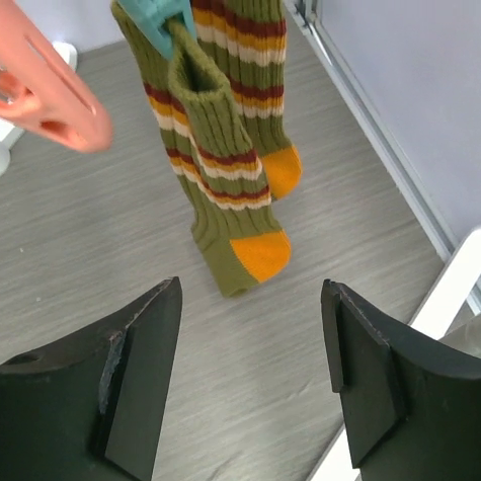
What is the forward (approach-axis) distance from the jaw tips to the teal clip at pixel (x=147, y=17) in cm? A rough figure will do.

7 cm.

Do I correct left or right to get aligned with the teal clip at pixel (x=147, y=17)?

Left.

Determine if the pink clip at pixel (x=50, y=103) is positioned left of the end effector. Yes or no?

Yes.

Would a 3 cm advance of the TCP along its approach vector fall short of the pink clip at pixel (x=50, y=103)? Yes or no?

No.

